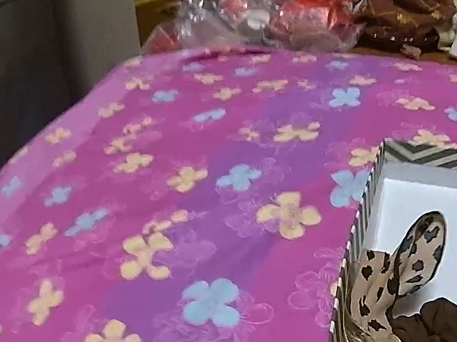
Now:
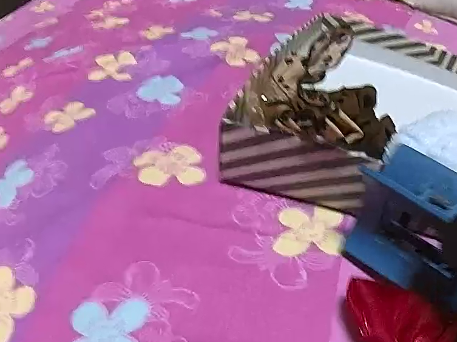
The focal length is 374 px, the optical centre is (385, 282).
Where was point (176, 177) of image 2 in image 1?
out of view
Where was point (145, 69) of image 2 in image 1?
[186, 259]
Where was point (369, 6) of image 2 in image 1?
[422, 81]
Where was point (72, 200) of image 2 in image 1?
out of view
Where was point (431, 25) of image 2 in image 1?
out of view
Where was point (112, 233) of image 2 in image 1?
out of view
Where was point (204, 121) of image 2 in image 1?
out of view
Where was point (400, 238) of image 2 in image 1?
out of view
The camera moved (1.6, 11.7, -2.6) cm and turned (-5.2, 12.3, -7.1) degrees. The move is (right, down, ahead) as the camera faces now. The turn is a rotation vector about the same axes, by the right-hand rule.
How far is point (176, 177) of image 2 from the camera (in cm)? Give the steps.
Match in image 1: out of view, so can't triangulate
Estimated depth ≈ 17.0 cm
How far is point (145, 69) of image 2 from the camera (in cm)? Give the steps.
Match in image 1: (186, 259)
Lens distortion: too large to triangulate
Estimated depth ≈ 21.9 cm
